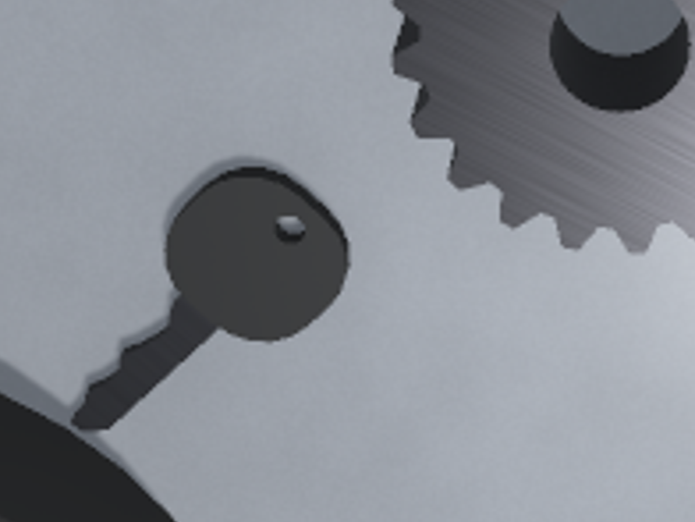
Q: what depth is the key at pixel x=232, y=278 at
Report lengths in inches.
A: 9.8
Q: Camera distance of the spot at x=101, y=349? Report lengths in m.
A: 0.260
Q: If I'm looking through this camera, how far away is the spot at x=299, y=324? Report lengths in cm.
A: 25.0
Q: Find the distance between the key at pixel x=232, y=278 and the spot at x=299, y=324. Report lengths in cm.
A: 1.1
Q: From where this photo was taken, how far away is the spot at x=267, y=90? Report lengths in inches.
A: 9.4
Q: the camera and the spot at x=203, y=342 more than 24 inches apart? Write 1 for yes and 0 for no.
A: 0
